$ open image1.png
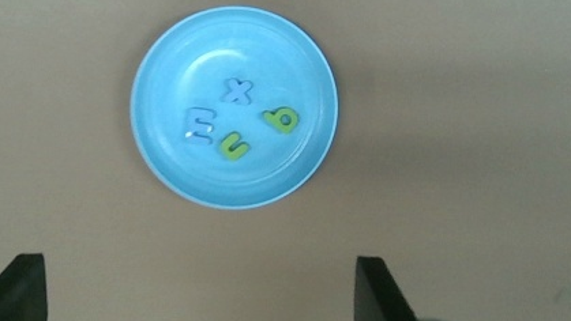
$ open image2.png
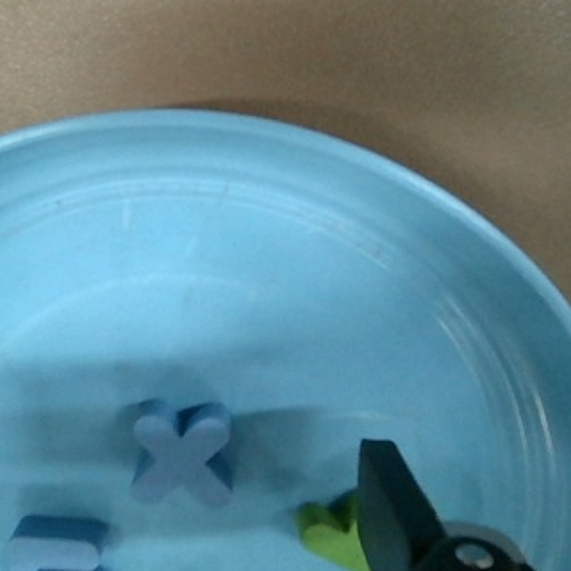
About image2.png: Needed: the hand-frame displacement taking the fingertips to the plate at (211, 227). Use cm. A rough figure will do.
To get to the plate at (211, 227): 1 cm to the right, 6 cm up and 0 cm back.

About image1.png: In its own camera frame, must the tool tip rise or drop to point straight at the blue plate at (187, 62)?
Go up.

